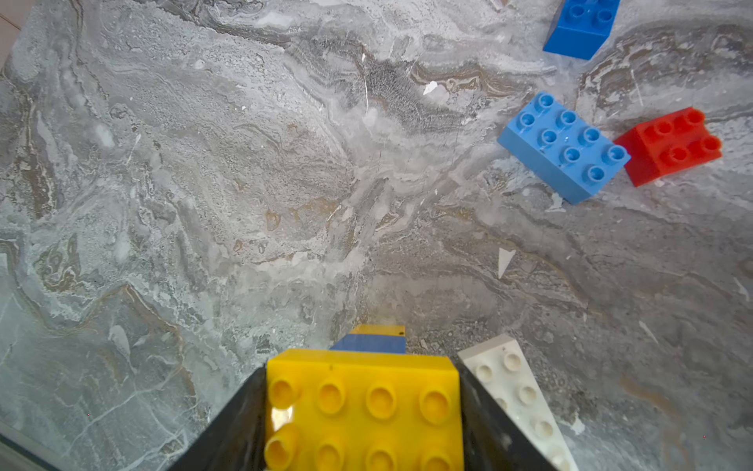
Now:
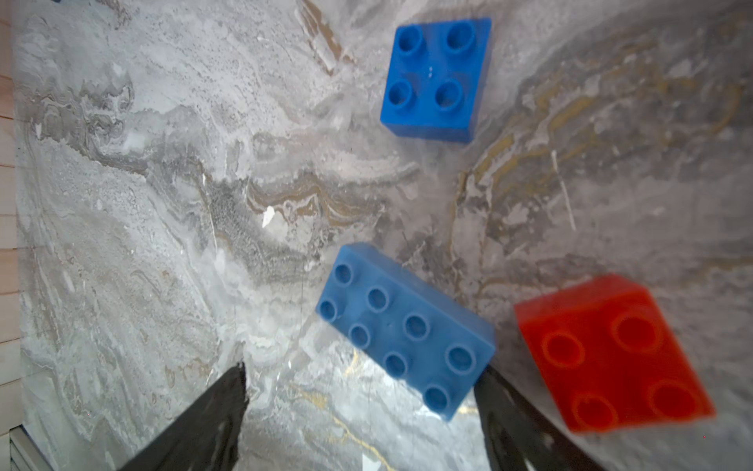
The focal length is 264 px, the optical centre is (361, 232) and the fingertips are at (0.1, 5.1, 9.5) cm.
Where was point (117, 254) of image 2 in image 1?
[215, 109]
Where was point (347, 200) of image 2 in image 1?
[503, 82]
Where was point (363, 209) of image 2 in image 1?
[515, 88]
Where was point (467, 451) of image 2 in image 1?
[581, 229]
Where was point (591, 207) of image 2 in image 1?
[649, 96]
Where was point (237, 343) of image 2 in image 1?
[379, 180]
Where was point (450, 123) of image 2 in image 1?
[602, 33]
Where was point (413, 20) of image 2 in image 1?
out of view
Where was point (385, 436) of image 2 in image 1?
[520, 231]
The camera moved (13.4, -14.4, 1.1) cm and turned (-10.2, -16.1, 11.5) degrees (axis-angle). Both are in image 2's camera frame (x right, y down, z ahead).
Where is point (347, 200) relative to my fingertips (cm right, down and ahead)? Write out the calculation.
In image 1: (503, 82)
Lens distortion: small
Corrected for the turn = (503, 82) rotated by (10.2, 16.1, -11.5) degrees = (599, -83)
Parallax in y = -83 - 200 = -283 px
Pixels from centre = -83 - 232 = -315 px
Depth = (focal length · move down - pixels from centre · move ahead) / parallax = (264 · (-14.4) - (-315) · 1.1) / (-283) = (-3801.6 - (-346.5)) / (-283) = -3455.1 / (-283) = 12.2 cm
Right of the camera = (x - centre x) · depth / focal length = (347 - 361) · 12.2 / 264 = -0.6 cm
Down from the camera = (y - centre y) · depth / focal length = (200 - 232) · 12.2 / 264 = -1.5 cm
Offset = (right, down, depth) - fingertips = (-0.6, -1.5, 12.2) - (0.1, 5.1, 9.5) = (-0.7, -6.6, 2.7) cm
Between the fingers? no
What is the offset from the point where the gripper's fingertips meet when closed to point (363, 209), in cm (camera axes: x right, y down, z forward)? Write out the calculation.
In image 1: (515, 88)
Lens distortion: small
Corrected for the turn = (515, 88) rotated by (10.2, 16.1, -11.5) degrees = (621, -82)
Parallax in y = -82 - 209 = -291 px
Pixels from centre = -82 - 232 = -314 px
Depth = (focal length · move down - pixels from centre · move ahead) / parallax = (264 · (-14.4) - (-314) · 1.1) / (-291) = (-3801.6 - (-345.4)) / (-291) = -3456.2 / (-291) = 11.9 cm
Right of the camera = (x - centre x) · depth / focal length = (363 - 361) · 11.9 / 264 = 0.1 cm
Down from the camera = (y - centre y) · depth / focal length = (209 - 232) · 11.9 / 264 = -1.0 cm
Offset = (right, down, depth) - fingertips = (0.1, -1.0, 11.9) - (0.1, 5.1, 9.5) = (0.0, -6.1, 2.4) cm
Between the fingers? no
